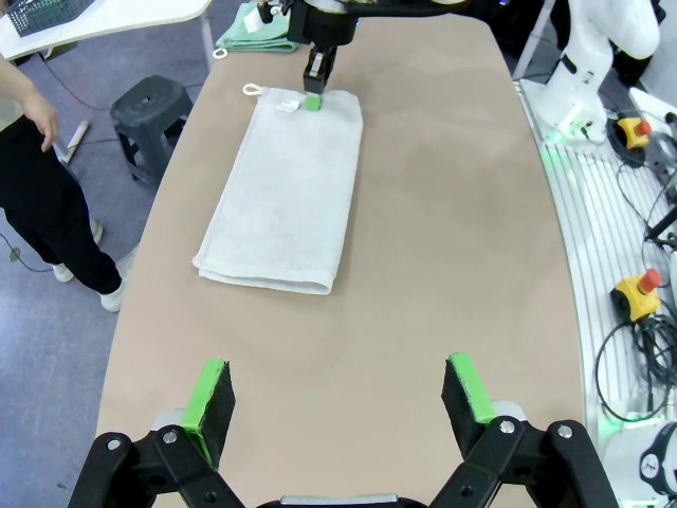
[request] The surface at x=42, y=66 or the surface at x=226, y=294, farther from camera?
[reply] the surface at x=42, y=66
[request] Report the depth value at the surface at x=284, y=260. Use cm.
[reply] approx. 46.8 centimetres
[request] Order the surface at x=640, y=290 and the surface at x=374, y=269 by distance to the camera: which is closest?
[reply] the surface at x=374, y=269
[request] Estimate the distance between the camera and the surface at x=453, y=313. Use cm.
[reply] approx. 44.7 centimetres
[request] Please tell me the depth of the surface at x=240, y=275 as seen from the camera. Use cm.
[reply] approx. 45.1 centimetres
